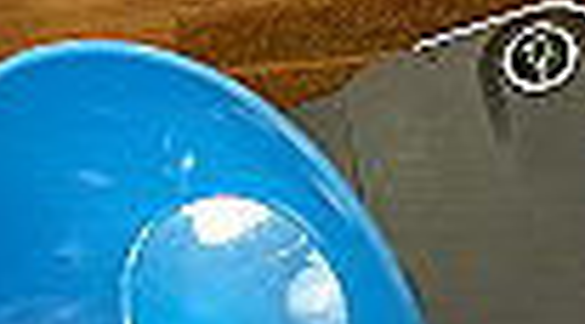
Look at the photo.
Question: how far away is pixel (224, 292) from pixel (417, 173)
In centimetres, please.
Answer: about 30.5 centimetres

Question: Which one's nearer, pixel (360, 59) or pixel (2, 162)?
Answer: pixel (2, 162)

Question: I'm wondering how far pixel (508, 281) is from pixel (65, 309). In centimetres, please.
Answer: about 32.4 centimetres

